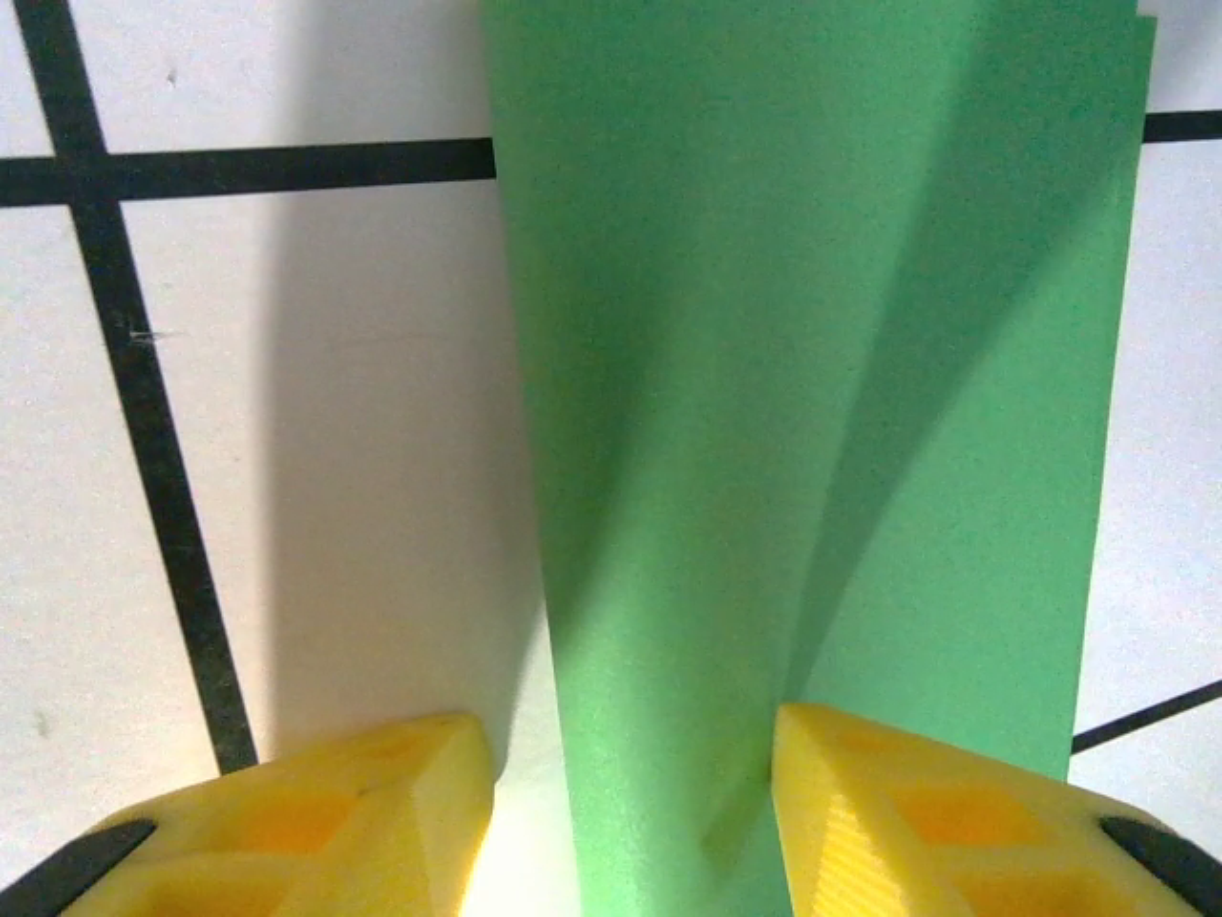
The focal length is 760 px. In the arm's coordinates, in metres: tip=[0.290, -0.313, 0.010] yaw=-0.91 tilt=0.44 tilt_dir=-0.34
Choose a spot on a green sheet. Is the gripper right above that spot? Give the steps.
Green sheet: pixel (816, 234)
Spot straight below the gripper: (617, 737)
Gap right in the image ≈ 0.023 m
Gap up in the image ≈ 0.061 m
Image right, in the arm's axes = (cos(yaw), sin(yaw)) = (cos(-0.91), sin(-0.91)) = (0.614, -0.790)
Image up, in the arm's axes = (-sin(yaw), cos(yaw)) = (0.790, 0.614)
Move = gap right * image right + gap up * image up = 0.023 * (0.614, -0.790) + 0.061 * (0.790, 0.614) = (0.062, 0.019) m
Goal = tip + move = (0.290, -0.313) + (0.062, 0.019) = (0.352, -0.294) m
Length of the move = sqrt(0.062^2 + 0.019^2) = 0.065 m
Lined up (within 0.02 m)? 0.065 >= 0.02, so no
